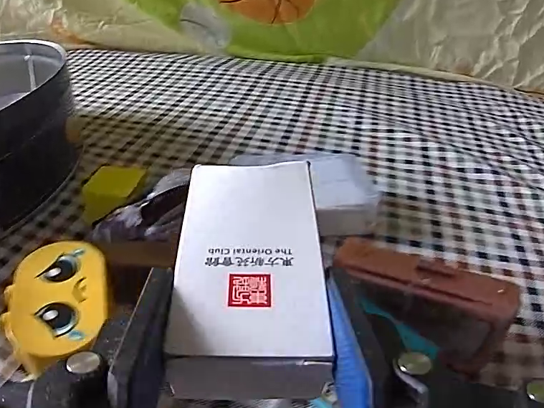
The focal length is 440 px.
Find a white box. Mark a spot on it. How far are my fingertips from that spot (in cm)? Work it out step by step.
Where the fingertips would meet: pixel (249, 286), depth ≈ 12.9 cm
White box: pixel (249, 326), depth ≈ 10.0 cm
Ahead = object depth - fingertip depth = 10.0 - 12.9 = -2.9 cm
Right of the fingertips ≈ 0.0 cm
Down from the fingertips ≈ 0.2 cm
Straight-line distance = √(ahead² + right² + down²) = √((-2.9)² + 0.0² + 0.2²) = 2.9 cm
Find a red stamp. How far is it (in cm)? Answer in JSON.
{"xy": [249, 290], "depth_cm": 10.9}
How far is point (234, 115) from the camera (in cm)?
38.5
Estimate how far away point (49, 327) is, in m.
0.135
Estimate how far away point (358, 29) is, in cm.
48.4
